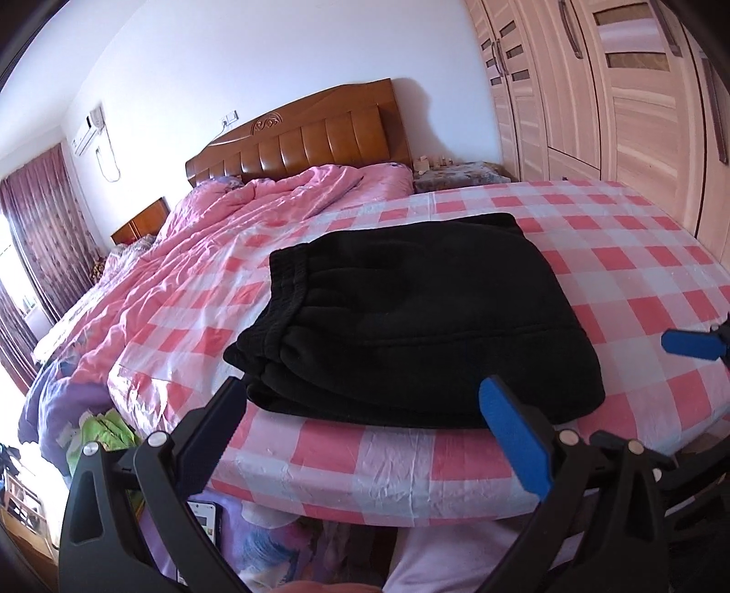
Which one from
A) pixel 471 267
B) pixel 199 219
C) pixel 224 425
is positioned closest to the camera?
pixel 224 425

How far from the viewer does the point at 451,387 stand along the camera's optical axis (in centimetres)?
16.2

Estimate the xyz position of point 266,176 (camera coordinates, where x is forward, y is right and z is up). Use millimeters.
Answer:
(1782, -687, 884)

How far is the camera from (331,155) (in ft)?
5.339

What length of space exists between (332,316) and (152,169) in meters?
3.073

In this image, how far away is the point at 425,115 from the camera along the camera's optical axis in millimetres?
1516

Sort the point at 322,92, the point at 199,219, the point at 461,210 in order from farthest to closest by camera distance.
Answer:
the point at 322,92 > the point at 199,219 > the point at 461,210

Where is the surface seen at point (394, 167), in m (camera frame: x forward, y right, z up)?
(1.443, 0.173, 0.748)

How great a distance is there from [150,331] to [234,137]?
1905 millimetres

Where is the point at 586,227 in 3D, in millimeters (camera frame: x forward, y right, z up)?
(338, 359, 118)

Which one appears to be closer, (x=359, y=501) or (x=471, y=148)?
(x=359, y=501)

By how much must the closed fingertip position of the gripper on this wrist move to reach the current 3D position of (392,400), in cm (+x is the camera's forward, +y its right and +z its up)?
(3.8, 1.8, -2.7)

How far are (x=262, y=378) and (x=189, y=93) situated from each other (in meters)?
2.658

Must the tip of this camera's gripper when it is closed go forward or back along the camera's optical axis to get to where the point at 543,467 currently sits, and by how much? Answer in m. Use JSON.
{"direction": "back", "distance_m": 0.075}

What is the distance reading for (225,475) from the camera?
0.716 ft

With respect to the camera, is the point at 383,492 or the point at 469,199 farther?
the point at 469,199

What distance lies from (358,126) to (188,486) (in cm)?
183.6

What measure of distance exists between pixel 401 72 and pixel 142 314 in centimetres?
187.8

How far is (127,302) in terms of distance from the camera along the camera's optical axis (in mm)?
693

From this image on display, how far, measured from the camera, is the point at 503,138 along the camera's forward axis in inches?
54.70

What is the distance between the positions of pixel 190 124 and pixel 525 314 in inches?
106.54

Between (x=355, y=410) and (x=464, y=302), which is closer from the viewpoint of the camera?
(x=355, y=410)

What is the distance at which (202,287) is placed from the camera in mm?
525

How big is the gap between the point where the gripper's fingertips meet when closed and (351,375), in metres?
0.056

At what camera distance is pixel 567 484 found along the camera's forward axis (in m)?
0.043

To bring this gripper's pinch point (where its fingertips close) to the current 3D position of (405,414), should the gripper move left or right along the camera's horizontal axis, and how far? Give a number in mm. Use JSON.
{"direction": "right", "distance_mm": 27}

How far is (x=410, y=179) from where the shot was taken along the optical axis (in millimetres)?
1437
